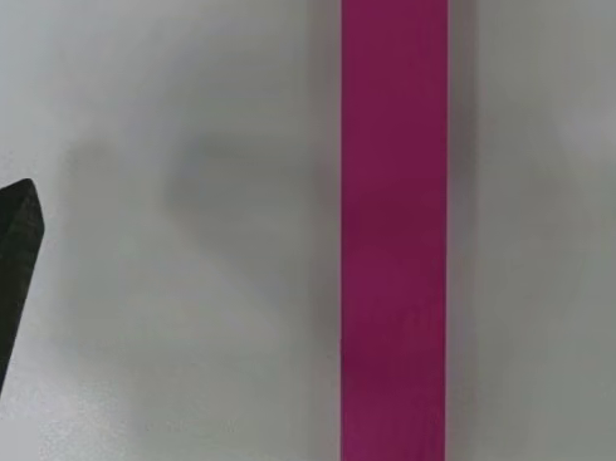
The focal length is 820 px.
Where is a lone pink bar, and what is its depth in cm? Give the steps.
Pixel: (395, 173)
Endpoints: (340, 174), (448, 174)
Size in pixels = 448 − 340 = 108 px
Real size ≈ 1.8 cm
Depth = focal length × real size ÷ size in pixels = 820 × 1.8 ÷ 108 = 13.7 cm
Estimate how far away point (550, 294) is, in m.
0.14
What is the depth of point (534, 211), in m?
0.14
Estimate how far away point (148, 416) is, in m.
0.15
